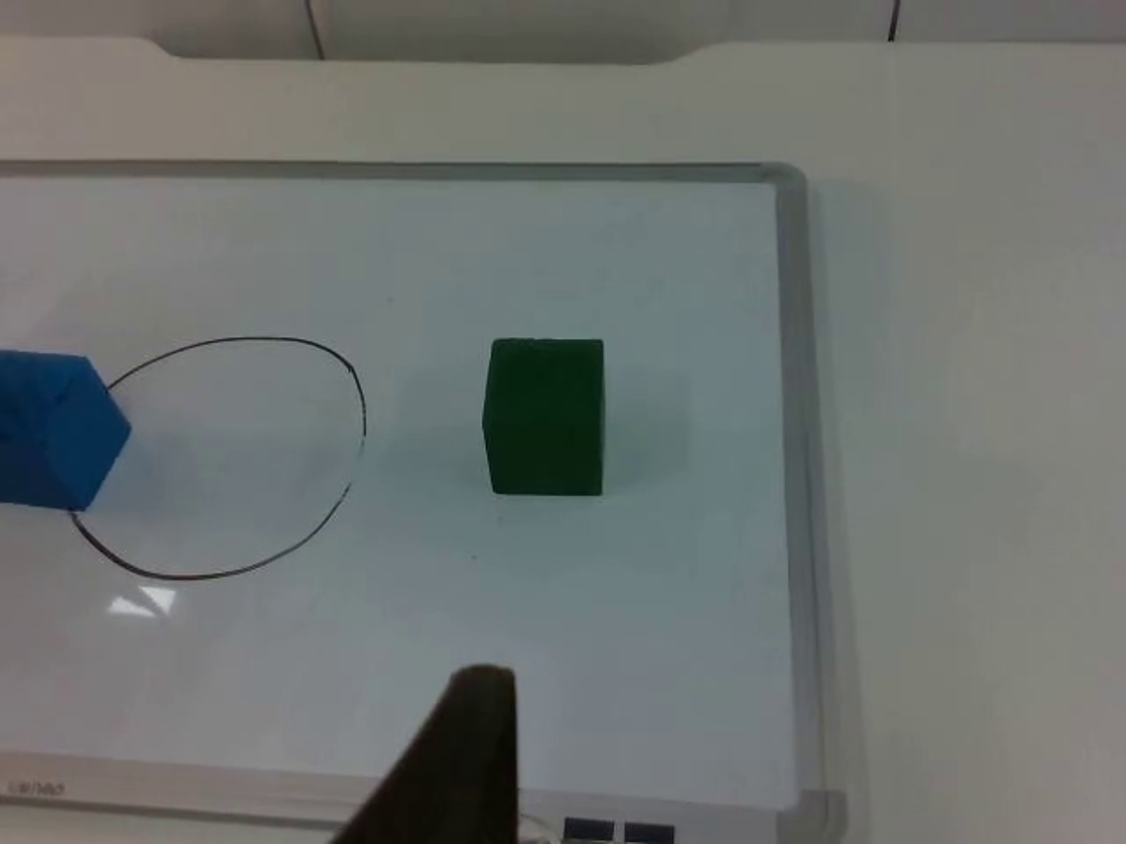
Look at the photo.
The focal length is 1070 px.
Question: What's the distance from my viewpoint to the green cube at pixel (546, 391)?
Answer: 43.7 cm

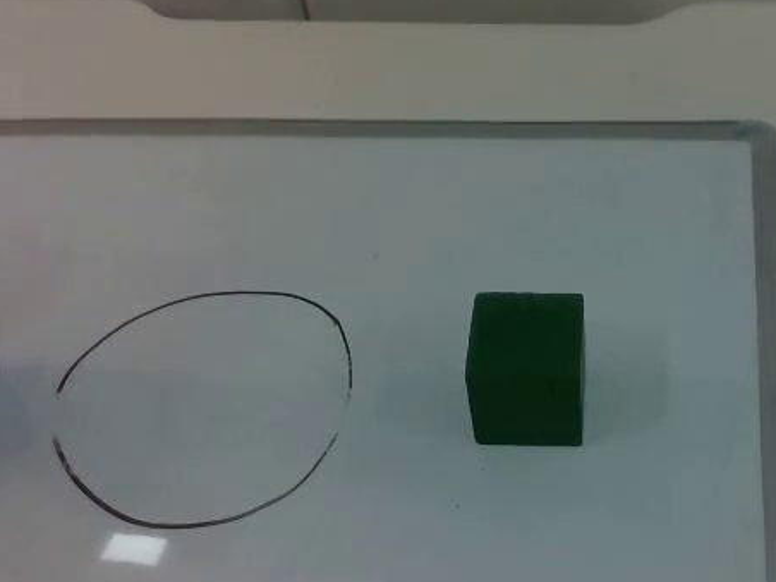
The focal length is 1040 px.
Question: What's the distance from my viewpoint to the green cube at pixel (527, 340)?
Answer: 43.8 cm

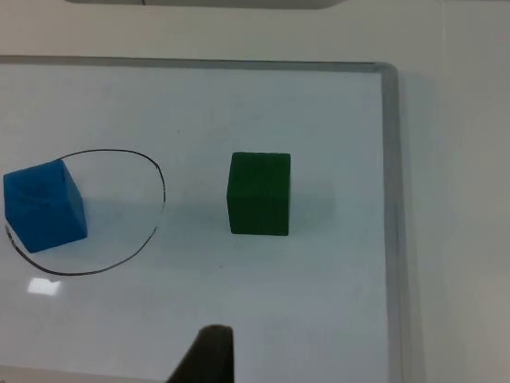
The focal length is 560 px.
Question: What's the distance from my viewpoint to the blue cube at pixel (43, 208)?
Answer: 43.7 cm

